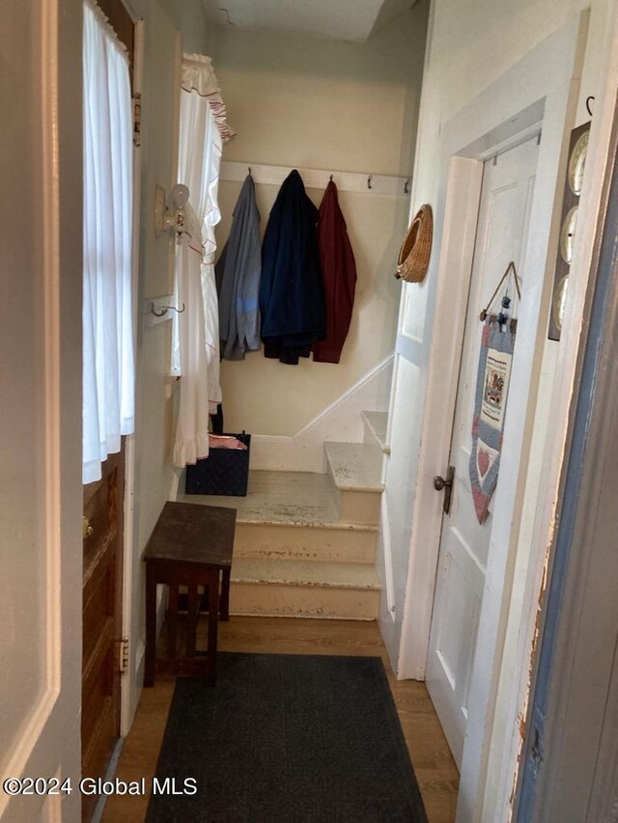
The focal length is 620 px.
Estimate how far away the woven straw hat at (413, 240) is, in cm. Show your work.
Endpoints: (424, 204), (408, 283)
True span ≈ 30.7 cm
Span in pixels = √((424 − 408)² + (283 − 204)²) = 81 px
Distance = focal length × true span ÷ span in pixels = 620 × 30.7 ÷ 81 = 235.0 cm
